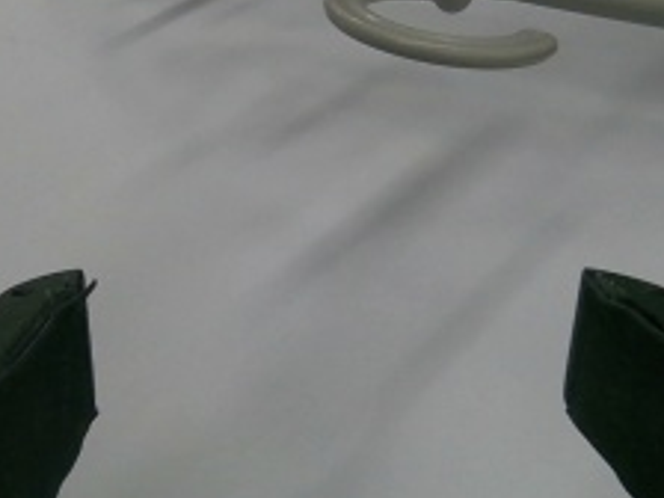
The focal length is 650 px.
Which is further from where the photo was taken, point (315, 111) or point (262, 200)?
point (315, 111)

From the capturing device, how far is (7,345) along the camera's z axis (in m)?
0.072

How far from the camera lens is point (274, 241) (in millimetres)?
239

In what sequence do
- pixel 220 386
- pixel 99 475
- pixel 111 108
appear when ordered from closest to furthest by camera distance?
pixel 99 475 < pixel 220 386 < pixel 111 108

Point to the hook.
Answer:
(437, 42)

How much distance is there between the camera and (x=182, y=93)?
29.2 cm

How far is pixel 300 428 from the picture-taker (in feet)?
0.632

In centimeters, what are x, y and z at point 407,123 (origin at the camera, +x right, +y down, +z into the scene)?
(3.2, -5.5, 28.9)

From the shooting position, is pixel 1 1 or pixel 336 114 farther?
pixel 1 1

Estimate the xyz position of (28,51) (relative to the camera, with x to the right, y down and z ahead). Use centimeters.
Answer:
(-15.0, -9.7, 30.5)

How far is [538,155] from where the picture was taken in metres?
0.281

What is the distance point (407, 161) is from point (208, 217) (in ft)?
0.284

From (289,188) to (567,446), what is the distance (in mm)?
135

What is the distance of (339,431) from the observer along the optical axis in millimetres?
193

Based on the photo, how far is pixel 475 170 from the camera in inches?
10.73

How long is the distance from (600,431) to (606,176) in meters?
0.205

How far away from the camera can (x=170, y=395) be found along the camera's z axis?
19.5 cm
